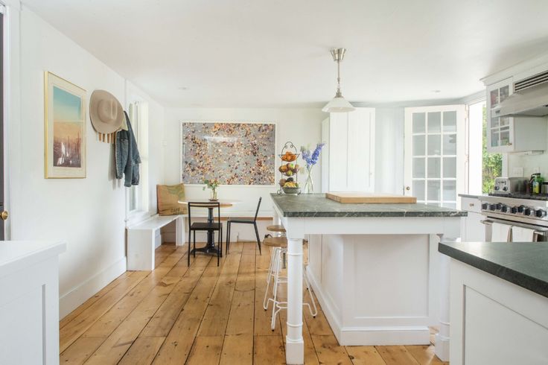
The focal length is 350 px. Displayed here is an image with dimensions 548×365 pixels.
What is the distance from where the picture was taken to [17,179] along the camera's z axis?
7.27ft

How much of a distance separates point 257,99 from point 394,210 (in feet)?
11.5

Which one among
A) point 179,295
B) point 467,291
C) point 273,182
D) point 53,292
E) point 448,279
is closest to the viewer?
point 467,291

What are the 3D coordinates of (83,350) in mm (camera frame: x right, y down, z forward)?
(-1198, 1053, 2168)

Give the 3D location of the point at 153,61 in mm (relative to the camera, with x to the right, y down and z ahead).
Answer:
(-1175, -1182, 3379)

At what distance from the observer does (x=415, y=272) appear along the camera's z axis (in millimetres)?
2252

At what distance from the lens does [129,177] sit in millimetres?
3844

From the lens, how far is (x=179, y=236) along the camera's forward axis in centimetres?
541

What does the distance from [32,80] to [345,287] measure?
8.29 ft

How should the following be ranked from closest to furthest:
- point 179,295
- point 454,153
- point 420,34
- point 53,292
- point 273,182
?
point 53,292 → point 420,34 → point 179,295 → point 454,153 → point 273,182

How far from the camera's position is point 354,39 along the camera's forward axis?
279 centimetres

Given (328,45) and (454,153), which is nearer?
(328,45)

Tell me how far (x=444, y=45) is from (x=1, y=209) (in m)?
3.49

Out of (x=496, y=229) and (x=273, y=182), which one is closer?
(x=496, y=229)

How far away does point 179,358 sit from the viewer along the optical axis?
6.81 ft

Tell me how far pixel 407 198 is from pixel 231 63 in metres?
2.13

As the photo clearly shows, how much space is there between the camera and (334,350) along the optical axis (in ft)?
7.19

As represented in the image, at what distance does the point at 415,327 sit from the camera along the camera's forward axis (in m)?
2.27

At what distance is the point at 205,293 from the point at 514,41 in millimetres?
3451

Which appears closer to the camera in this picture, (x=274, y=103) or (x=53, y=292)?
(x=53, y=292)

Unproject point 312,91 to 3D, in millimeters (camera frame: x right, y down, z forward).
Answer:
(506, -1203, 4559)

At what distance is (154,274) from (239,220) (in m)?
1.56

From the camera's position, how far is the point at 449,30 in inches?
103
